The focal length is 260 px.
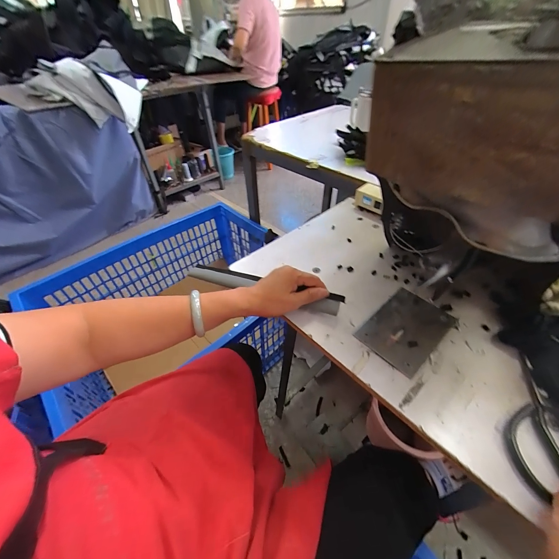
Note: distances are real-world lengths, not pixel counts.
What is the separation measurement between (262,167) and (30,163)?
5.299 ft

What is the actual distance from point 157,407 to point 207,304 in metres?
0.209

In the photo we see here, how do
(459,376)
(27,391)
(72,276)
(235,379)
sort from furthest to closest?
(72,276)
(235,379)
(459,376)
(27,391)

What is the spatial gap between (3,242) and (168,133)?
1.206m

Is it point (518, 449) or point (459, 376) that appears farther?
point (459, 376)

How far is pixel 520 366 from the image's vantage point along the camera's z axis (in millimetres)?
347

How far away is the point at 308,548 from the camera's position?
0.293 metres

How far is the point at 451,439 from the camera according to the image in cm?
29.0

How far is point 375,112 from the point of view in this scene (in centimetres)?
25.5

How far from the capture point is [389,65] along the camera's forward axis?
221mm

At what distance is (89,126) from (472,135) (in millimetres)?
1772

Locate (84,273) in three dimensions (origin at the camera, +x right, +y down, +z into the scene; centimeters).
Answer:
(-72.3, -2.1, 96.5)

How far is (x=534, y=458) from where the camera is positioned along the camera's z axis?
27.6cm

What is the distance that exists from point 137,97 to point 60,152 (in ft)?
1.608

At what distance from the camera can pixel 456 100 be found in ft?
0.663

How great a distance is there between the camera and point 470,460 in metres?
0.276

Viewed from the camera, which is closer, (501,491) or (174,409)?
(501,491)

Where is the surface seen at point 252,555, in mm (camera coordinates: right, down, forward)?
(-29, 302, 285)

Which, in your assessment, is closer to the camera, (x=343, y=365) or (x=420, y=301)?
(x=343, y=365)

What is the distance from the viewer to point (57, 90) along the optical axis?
127.3cm

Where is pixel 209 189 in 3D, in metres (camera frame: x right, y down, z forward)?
(-0.583, -0.747, 2.153)

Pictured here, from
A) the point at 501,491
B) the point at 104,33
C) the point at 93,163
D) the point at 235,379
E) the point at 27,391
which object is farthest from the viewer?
the point at 104,33

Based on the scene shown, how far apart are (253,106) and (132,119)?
4.636 ft
